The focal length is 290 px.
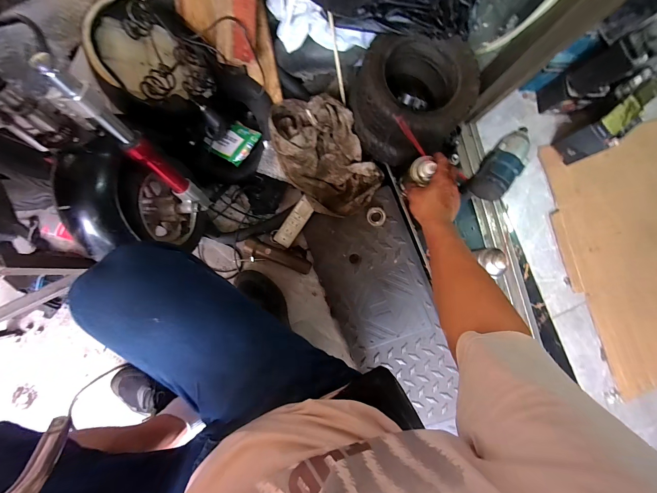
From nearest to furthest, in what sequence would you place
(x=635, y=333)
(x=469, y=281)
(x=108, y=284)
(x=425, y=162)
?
(x=108, y=284) < (x=469, y=281) < (x=425, y=162) < (x=635, y=333)

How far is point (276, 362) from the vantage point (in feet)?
1.254

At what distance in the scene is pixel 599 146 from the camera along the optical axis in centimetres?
71.2

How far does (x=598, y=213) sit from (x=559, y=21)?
0.553 metres

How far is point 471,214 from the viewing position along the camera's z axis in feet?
2.541

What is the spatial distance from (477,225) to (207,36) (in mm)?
815

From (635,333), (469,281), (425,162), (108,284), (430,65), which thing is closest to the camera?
(108,284)

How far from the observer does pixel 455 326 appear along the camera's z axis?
1.307 feet

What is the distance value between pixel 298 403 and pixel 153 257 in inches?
10.25

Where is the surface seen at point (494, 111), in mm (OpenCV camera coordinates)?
(479, -389, 836)

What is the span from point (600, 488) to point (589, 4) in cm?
63.3

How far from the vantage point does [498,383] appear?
0.263 metres

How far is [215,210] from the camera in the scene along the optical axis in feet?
2.499

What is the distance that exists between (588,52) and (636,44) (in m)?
0.094

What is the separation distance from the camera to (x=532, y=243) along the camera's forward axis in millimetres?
778

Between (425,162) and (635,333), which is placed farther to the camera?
(635,333)

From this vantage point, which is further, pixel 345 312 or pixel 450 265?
pixel 345 312

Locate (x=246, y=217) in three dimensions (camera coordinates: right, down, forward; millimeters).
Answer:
(-219, -76, 773)

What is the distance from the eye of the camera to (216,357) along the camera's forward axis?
0.357m

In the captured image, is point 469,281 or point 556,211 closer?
point 469,281

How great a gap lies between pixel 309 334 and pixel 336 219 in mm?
313

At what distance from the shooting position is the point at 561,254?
793mm

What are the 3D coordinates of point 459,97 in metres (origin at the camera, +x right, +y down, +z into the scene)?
(0.283, -0.322, 0.626)
